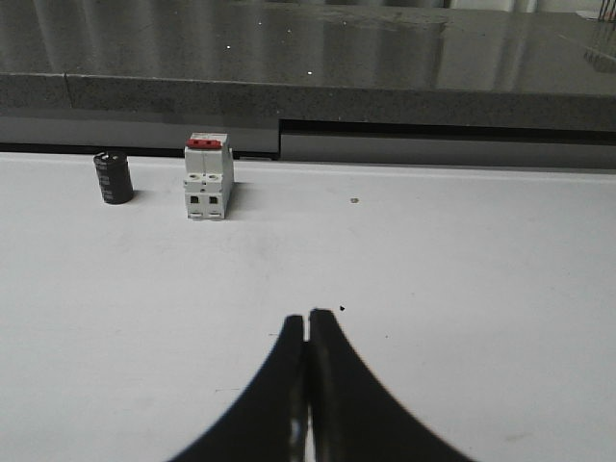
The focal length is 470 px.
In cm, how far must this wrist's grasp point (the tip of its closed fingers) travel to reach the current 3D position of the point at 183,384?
21.3

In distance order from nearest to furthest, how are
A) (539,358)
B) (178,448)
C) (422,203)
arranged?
1. (178,448)
2. (539,358)
3. (422,203)

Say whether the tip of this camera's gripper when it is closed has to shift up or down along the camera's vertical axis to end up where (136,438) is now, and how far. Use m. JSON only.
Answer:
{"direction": "down", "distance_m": 0.091}

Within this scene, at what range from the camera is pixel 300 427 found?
0.072m

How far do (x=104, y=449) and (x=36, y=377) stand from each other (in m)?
0.075

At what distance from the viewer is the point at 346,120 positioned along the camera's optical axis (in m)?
0.537

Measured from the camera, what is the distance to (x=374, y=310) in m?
0.364

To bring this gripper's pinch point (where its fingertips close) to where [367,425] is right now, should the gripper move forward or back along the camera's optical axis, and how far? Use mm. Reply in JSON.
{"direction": "back", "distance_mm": 48}

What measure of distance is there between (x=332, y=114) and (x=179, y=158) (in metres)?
0.195

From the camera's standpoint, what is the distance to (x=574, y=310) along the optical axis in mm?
372

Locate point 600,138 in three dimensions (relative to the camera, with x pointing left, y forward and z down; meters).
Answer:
(-0.357, 0.578, -0.099)

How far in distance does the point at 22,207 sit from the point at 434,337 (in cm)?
40.9

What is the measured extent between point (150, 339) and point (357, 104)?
0.331 metres

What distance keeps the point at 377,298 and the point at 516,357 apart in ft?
0.343

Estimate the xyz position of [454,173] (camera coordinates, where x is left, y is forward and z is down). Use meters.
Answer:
(-0.179, 0.567, -0.055)

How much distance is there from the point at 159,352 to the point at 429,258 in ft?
0.784

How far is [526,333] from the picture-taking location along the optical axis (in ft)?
1.145

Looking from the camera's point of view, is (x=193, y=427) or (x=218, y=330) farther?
(x=218, y=330)

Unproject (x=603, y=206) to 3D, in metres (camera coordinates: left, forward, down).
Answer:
(-0.320, 0.514, -0.014)

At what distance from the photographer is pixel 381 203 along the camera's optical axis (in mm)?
502

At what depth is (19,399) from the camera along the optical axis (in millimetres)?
288

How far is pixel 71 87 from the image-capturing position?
52.3cm

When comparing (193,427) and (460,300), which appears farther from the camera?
(460,300)

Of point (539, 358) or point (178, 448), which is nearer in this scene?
point (178, 448)

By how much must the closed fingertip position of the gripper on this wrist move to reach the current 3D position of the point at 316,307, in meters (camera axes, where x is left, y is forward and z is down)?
(-0.006, 0.248, 0.036)

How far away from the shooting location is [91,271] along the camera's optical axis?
392 millimetres

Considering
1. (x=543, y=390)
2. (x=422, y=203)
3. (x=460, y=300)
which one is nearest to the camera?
(x=543, y=390)
